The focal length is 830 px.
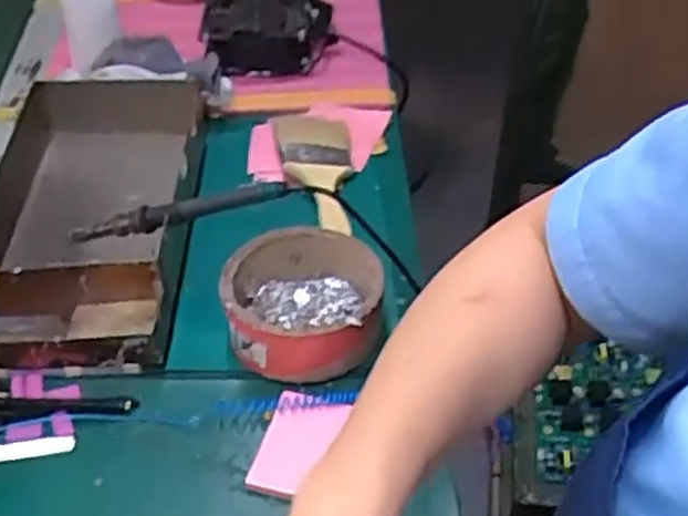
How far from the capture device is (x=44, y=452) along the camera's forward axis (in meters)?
0.572

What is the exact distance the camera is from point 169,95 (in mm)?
847

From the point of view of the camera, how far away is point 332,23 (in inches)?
41.47

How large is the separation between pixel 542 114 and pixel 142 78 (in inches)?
24.37

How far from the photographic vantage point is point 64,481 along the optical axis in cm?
55.6

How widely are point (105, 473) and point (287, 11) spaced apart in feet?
1.988

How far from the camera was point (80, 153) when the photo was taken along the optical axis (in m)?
0.837

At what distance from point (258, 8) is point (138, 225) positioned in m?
0.403

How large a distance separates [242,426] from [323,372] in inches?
2.92

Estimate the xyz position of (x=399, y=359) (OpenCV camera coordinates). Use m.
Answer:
(0.023, 0.044, 0.353)

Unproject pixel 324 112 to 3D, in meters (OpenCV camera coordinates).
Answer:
(-0.023, -0.147, 0.908)

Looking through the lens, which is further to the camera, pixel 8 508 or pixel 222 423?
pixel 222 423

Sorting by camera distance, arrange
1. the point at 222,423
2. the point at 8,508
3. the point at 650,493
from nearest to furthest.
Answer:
the point at 650,493 → the point at 8,508 → the point at 222,423

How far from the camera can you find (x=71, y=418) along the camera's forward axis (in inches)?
23.17

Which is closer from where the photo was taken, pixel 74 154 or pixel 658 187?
pixel 658 187

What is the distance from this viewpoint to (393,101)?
97.5 centimetres

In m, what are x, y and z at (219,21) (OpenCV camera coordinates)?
(-0.135, -0.246, 0.936)

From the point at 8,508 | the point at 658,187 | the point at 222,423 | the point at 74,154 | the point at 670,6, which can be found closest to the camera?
the point at 658,187

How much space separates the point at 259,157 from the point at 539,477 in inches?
21.83

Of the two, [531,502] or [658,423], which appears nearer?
[658,423]

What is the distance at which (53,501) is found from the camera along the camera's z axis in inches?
21.35

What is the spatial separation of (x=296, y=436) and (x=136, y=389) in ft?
0.430

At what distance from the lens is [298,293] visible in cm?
68.0
